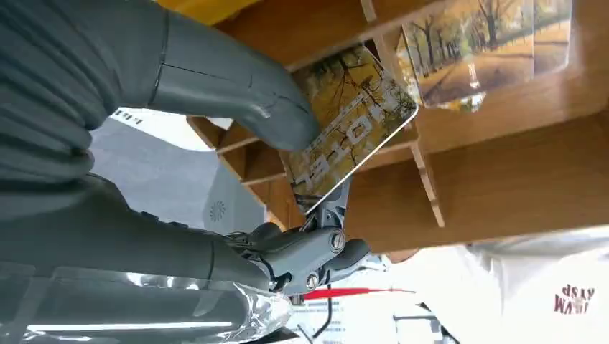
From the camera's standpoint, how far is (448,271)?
1.922ft

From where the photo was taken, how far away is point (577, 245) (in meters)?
0.58

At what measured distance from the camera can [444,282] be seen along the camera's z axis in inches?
23.08

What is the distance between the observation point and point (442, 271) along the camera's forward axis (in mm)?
584

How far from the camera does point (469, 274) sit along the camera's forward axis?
59.6cm

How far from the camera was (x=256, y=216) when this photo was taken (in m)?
1.43
